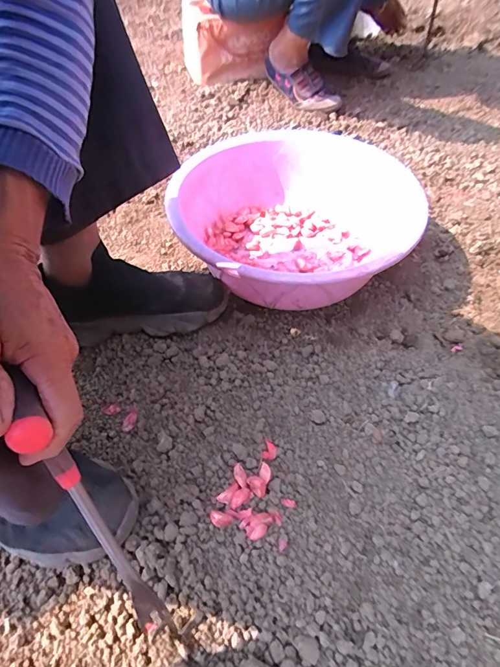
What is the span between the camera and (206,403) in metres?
0.521

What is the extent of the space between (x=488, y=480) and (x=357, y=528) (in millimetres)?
161

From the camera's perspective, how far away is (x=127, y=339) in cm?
57.5

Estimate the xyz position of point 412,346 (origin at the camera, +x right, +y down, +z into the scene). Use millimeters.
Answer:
(230, 19, 573)

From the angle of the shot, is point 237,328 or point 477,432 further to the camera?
point 237,328

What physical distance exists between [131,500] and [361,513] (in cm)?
24.3

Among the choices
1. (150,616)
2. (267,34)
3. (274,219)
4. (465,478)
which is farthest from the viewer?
(267,34)

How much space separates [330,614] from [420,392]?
27.9cm

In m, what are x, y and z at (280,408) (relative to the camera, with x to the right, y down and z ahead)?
(0.039, 0.096, 0.518)

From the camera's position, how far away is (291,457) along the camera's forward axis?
1.570 ft

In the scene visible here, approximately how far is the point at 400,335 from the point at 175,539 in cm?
39.5

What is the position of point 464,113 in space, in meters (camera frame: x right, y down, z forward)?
(0.543, -0.558, 1.028)

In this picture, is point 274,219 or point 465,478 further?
point 274,219

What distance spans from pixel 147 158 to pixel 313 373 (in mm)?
334

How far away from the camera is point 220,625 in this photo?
0.371 meters

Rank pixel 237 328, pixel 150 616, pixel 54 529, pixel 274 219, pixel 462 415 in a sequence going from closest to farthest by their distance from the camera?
pixel 150 616 → pixel 54 529 → pixel 462 415 → pixel 237 328 → pixel 274 219

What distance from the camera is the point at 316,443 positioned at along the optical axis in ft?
1.602

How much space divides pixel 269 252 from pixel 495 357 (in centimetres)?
37.3

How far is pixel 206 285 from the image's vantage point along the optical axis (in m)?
0.581

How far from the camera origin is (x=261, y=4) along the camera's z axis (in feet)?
2.799

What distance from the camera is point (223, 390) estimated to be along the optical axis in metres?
0.536

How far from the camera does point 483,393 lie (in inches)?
20.51

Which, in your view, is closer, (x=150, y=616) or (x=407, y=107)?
(x=150, y=616)
